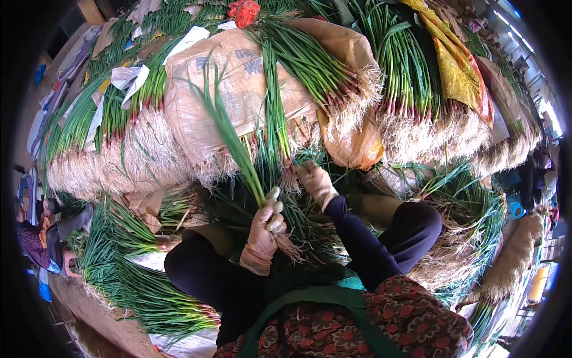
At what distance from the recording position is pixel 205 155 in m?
0.452

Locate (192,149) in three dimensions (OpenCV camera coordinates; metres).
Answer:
(-0.267, -0.080, 0.433)

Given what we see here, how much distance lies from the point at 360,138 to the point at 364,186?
25.3 cm

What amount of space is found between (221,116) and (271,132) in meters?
0.156

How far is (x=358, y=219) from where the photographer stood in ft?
1.262

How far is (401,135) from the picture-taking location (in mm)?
435

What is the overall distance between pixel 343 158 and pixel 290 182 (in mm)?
203

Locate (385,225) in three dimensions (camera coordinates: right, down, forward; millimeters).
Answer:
(282, 140, 491)

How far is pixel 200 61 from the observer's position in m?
0.432

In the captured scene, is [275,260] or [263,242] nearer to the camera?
[263,242]

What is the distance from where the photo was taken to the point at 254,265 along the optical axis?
338mm

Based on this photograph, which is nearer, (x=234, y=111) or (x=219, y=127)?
(x=219, y=127)

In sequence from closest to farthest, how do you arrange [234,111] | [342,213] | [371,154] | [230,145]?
[342,213]
[230,145]
[234,111]
[371,154]

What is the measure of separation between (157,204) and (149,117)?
400 mm

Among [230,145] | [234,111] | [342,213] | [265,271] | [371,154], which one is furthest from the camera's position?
[371,154]

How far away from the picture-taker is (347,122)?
506 mm

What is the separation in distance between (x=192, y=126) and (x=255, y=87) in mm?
231

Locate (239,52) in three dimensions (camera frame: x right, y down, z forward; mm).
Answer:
(-197, -471, 541)

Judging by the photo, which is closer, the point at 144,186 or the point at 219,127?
the point at 219,127

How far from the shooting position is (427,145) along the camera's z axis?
445 mm

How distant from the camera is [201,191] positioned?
2.128ft

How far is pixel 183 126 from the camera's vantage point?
1.367ft

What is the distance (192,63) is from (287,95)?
0.333 metres
